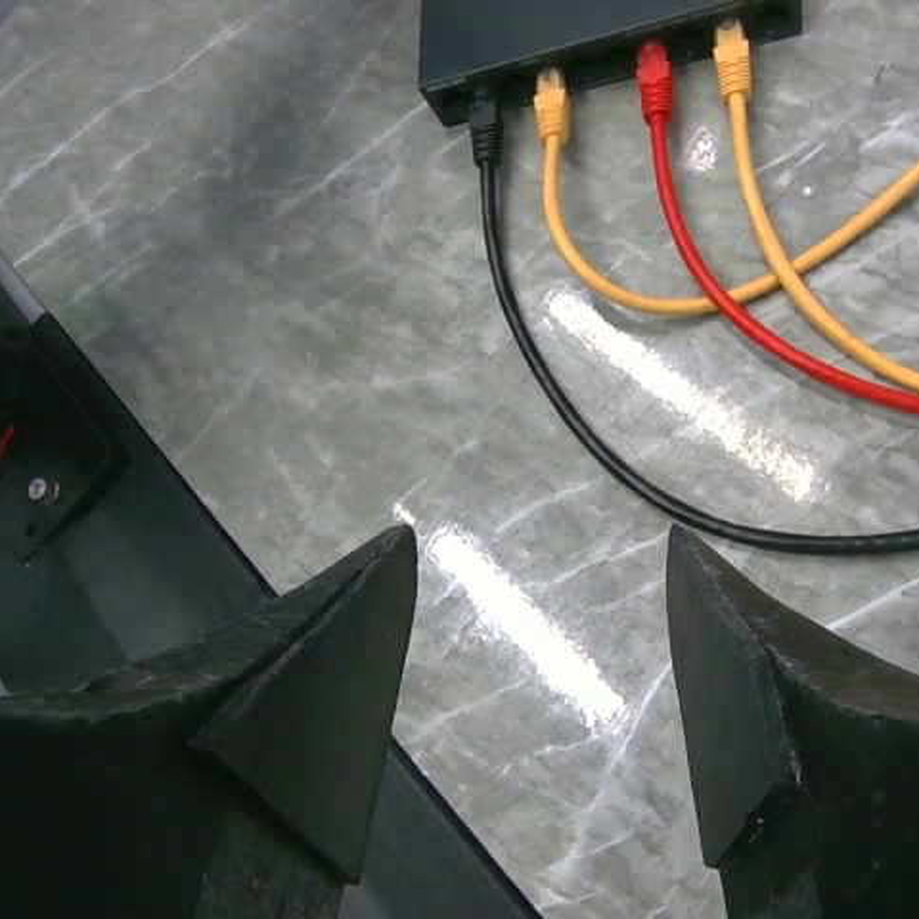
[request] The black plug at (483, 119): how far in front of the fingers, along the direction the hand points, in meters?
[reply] Approx. 0.230 m
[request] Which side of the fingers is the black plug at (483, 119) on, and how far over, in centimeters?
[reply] Left by 3.1 cm
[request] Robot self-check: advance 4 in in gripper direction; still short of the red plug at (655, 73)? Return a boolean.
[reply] True
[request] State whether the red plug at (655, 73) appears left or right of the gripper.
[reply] Right
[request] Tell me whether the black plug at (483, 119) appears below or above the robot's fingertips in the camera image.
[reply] Above
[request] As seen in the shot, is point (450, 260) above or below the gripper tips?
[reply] Above
